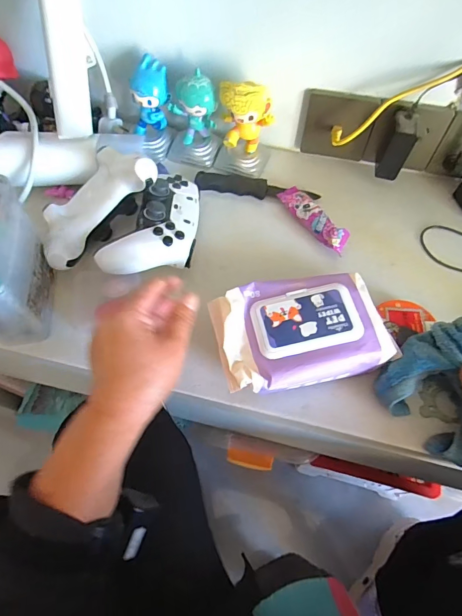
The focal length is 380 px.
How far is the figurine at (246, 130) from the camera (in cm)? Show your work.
Edges: (247, 81), (243, 174)
Physical span ≈ 11.9 cm
Span in pixels = √((247 − 243)² + (174 − 81)²) = 93 px
Distance = focal length × physical span ÷ span in pixels = 380 × 11.9 ÷ 93 = 48.6 cm
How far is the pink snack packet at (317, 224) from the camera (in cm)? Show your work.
Edges: (284, 191), (345, 247)
Physical span ≈ 10.2 cm
Span in pixels = √((345 − 284)² + (247 − 191)²) = 83 px
Distance = focal length × physical span ÷ span in pixels = 380 × 10.2 ÷ 83 = 46.7 cm
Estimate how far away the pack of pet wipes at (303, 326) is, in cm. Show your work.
Edges: (218, 351), (382, 319)
Physical span ≈ 16.3 cm
Span in pixels = √((382 − 218)² + (351 − 319)²) = 167 px
Distance = focal length × physical span ÷ span in pixels = 380 × 16.3 ÷ 167 = 37.1 cm
